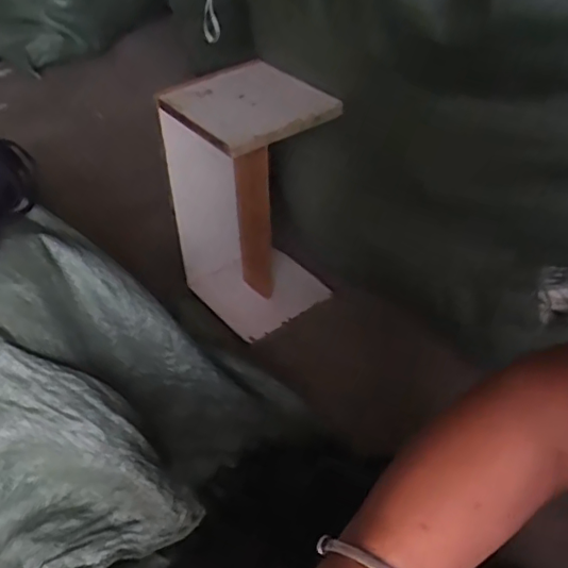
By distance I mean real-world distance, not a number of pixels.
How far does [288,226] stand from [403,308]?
0.295 m

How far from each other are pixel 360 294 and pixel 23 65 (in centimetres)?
155.2

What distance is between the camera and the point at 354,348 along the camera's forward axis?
110.3 cm

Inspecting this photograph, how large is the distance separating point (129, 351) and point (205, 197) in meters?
0.332

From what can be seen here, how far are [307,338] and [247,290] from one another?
188mm

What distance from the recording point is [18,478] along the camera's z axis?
0.680 metres

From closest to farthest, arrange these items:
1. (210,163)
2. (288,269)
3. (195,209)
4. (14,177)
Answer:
(14,177)
(210,163)
(195,209)
(288,269)

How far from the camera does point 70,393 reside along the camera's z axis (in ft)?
2.136

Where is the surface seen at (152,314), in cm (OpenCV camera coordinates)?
(-18.8, 4.3, 85.3)

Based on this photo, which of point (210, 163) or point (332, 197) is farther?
point (332, 197)

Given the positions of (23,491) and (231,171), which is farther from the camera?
(231,171)

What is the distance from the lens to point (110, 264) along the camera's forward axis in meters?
0.831

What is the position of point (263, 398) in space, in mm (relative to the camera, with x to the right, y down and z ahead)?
(-33, 182, 951)

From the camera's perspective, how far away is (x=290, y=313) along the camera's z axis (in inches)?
49.76

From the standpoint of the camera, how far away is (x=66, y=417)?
64.0 centimetres

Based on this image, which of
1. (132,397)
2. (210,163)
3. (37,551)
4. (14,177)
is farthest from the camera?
(210,163)

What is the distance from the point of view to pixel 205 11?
1.389 metres

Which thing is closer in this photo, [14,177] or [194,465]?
[14,177]

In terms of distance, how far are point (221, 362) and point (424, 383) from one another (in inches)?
14.15

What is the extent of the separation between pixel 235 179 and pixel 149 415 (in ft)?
1.383

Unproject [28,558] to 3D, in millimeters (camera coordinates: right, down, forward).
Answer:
(-281, 302, 654)

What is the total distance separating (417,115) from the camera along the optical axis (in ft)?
2.725

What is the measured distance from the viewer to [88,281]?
0.810 metres
